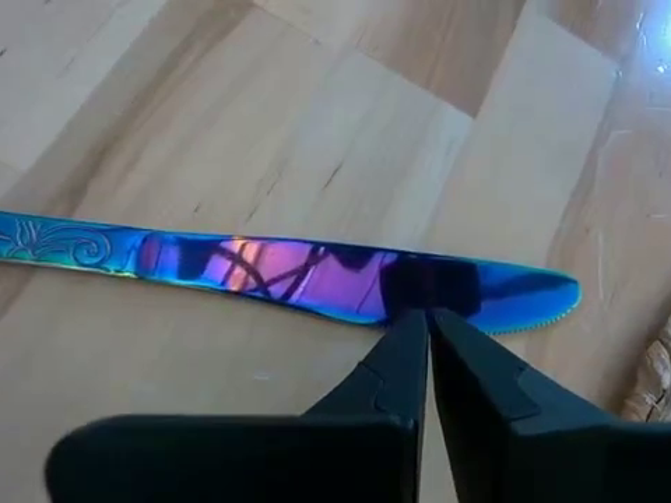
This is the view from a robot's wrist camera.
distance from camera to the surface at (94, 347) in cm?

Roughly 9.6 centimetres from the viewpoint.

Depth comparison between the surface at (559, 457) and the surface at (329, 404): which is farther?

Looks like the surface at (329, 404).

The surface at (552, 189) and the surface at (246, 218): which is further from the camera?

The surface at (552, 189) is further away.

